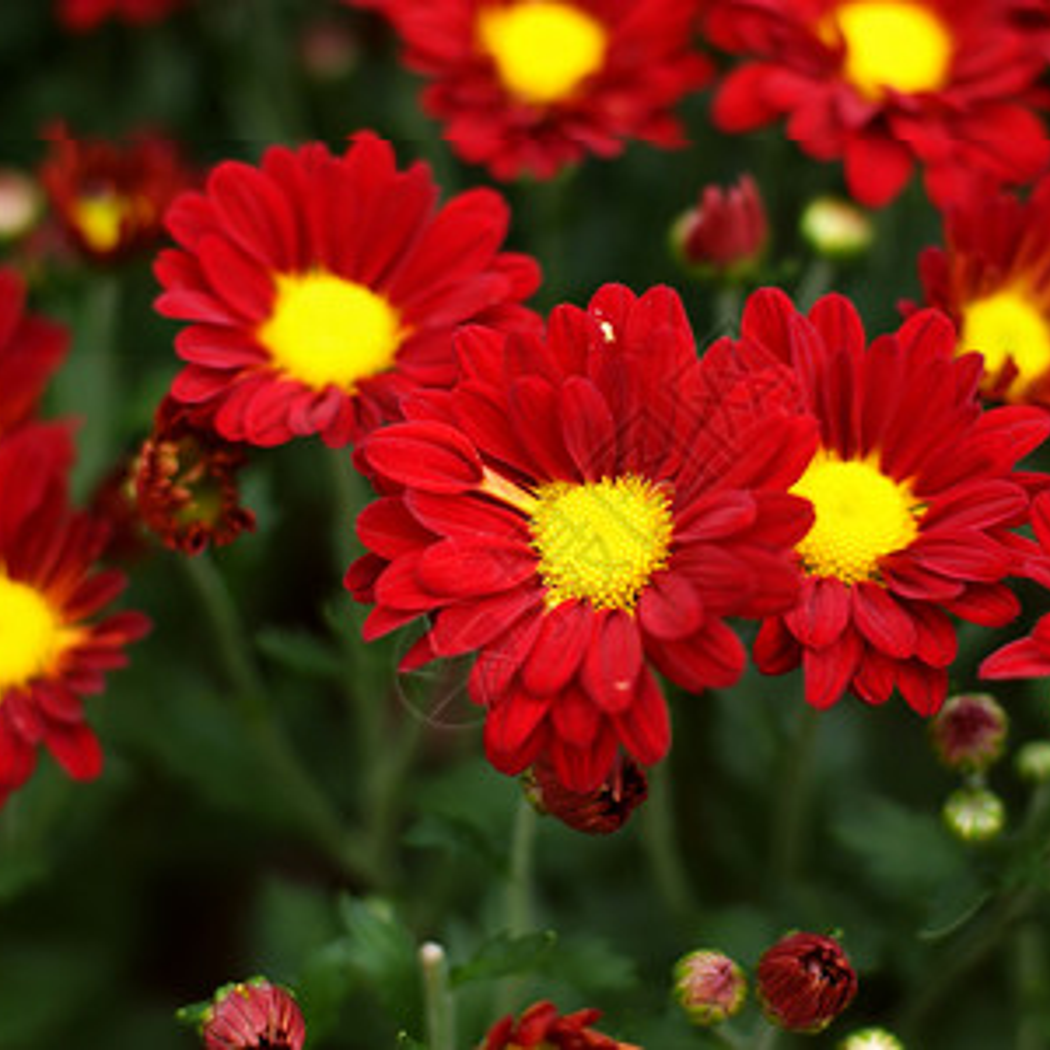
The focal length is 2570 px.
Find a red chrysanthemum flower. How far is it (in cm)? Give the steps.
Location: (586, 526)
Opposite edges: (488, 754), (687, 320)
Size in pixels = sqrt((687 - 488)^2 + (754 - 320)^2) = 477 px
Actual size ≈ 5.1 cm
Distance = focal length * actual size / size in pixels = 2570 * 5.1 / 477 = 27.5 cm
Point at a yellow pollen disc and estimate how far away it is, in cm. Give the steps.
Location: (600, 540)
Opposite edges: (540, 565), (670, 509)
Size in pixels = sqrt((670 - 540)^2 + (565 - 509)^2) = 142 px
Actual size ≈ 1.5 cm
Distance = focal length * actual size / size in pixels = 2570 * 1.5 / 142 = 27.1 cm
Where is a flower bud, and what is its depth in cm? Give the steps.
Location: (589, 803)
Opposite edges: (526, 796), (645, 799)
Size in pixels = sqrt((645 - 526)^2 + (799 - 796)^2) = 119 px
Actual size ≈ 1.3 cm
Distance = focal length * actual size / size in pixels = 2570 * 1.3 / 119 = 28.1 cm
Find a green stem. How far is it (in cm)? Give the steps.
Location: (264, 719)
Opposite edges: (187, 558), (362, 880)
Size in pixels = sqrt((362 - 187)^2 + (880 - 558)^2) = 366 px
Actual size ≈ 5.1 cm
Distance = focal length * actual size / size in pixels = 2570 * 5.1 / 366 = 35.8 cm
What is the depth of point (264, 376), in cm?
30.3
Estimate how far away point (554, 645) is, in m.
0.268
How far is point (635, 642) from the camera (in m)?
0.268
